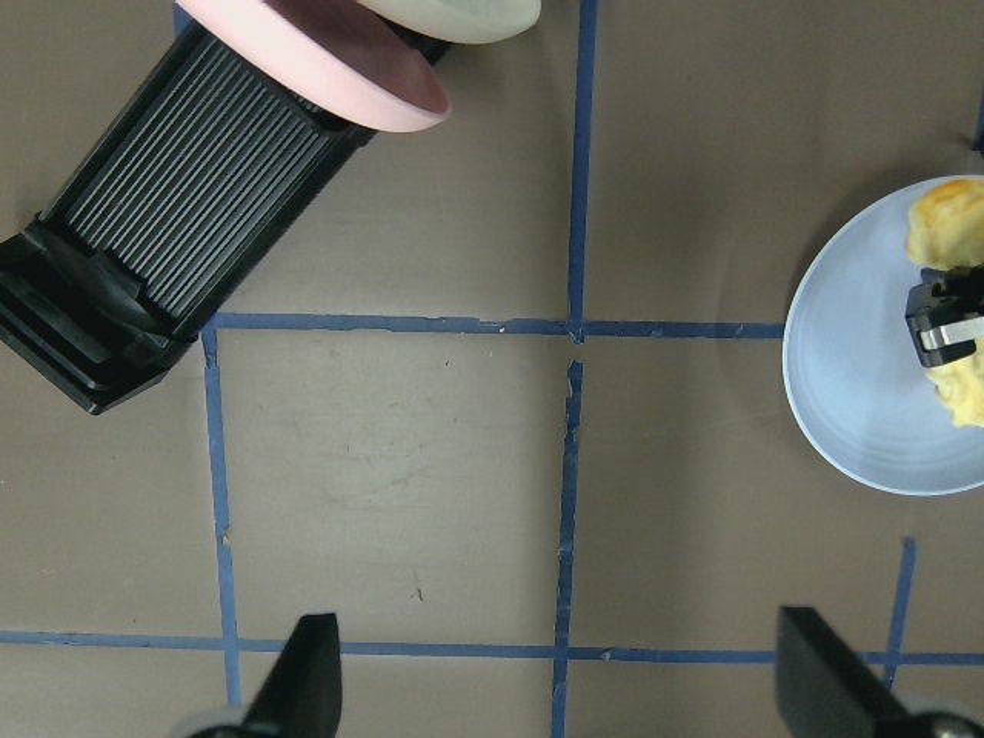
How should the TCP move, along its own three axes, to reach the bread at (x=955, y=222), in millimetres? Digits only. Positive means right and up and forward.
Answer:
238, 113, 247
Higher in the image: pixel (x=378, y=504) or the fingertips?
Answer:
Pixel (x=378, y=504).
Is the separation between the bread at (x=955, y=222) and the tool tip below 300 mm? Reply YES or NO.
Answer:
NO.
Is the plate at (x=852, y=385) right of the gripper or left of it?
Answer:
right
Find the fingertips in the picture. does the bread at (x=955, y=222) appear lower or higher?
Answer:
Higher.
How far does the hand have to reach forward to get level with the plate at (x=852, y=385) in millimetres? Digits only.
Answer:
309
